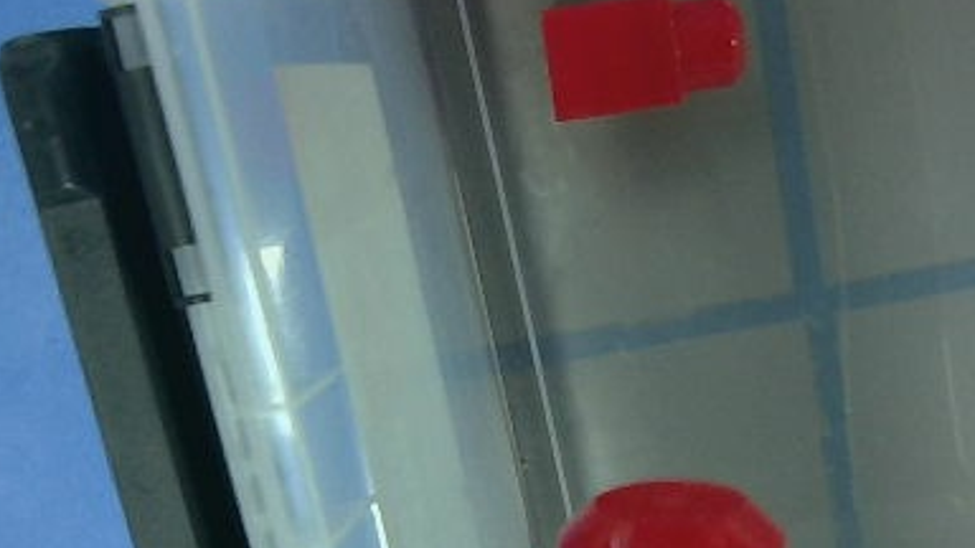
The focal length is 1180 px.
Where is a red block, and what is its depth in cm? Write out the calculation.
Location: (633, 54)
Edge pixels: (550, 66), (741, 38)
Size in pixels = sqrt((741 - 550)**2 + (66 - 38)**2) = 193 px
Actual size ~ 5.6 cm
Distance from the camera = focal length * actual size / size in pixels = 1180 * 5.6 / 193 = 34.2 cm
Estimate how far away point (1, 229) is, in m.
0.37
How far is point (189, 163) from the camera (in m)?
0.20
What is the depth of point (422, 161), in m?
0.33
